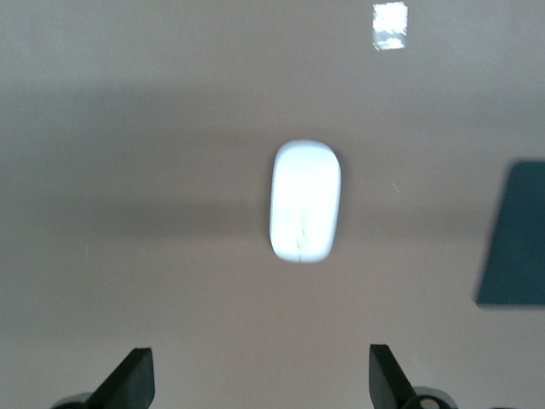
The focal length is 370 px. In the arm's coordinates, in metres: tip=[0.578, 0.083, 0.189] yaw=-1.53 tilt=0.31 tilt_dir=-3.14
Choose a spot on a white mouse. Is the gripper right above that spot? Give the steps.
White mouse: at (305, 192)
Spot straight below the gripper: (276, 203)
Offset right in the image ≈ 0.026 m
Offset up in the image ≈ 0.010 m
Image right, in the arm's axes = (cos(yaw), sin(yaw)) = (cos(-1.53), sin(-1.53)) = (0.041, -0.999)
Image up, in the arm's axes = (-sin(yaw), cos(yaw)) = (0.999, 0.041)
Move = offset right × image right + offset up × image up = 0.026 × (0.041, -0.999) + 0.010 × (0.999, 0.041) = (0.011, -0.026) m
Goal = tip + move = (0.578, 0.083) + (0.011, -0.026) = (0.589, 0.057) m
Length of the move = √(0.011² + (-0.026)²) = 0.028 m
Lined up (within 0.02 m)? 0.028 ≥ 0.02, so no
